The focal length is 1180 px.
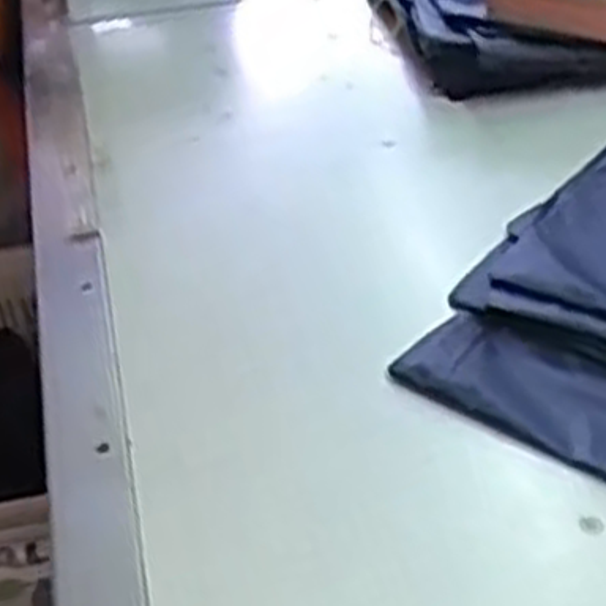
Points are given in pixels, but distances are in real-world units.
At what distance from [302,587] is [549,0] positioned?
2.301 feet

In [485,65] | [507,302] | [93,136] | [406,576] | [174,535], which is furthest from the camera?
[485,65]

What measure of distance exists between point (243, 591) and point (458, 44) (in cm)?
60.4

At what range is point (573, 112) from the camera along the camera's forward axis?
41.31 inches

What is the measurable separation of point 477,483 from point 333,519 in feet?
0.284

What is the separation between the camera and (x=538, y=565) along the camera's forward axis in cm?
62.8

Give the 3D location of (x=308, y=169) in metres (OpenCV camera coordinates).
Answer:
(0.005, -0.103, 0.954)

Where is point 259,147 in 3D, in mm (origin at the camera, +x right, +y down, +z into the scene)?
(-35, -126, 1005)

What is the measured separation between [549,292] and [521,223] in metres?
0.088

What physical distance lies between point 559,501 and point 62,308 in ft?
1.410

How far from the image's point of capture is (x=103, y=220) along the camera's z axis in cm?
96.4

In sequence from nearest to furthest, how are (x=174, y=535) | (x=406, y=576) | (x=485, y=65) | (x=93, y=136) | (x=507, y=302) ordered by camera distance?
(x=406, y=576), (x=174, y=535), (x=507, y=302), (x=93, y=136), (x=485, y=65)

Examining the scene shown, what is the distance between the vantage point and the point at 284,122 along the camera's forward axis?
1022 millimetres

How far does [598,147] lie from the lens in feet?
3.244

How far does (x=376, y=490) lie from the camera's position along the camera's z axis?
68.9 centimetres

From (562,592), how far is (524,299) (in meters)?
0.256

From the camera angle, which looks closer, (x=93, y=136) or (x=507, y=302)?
(x=507, y=302)

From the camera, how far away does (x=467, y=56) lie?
106.1cm

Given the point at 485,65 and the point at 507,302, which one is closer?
the point at 507,302

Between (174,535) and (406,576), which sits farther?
(174,535)

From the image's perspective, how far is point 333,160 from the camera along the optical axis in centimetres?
96.9

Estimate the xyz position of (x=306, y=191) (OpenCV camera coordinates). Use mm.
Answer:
(4, -85, 937)

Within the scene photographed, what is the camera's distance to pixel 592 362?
30.06 inches
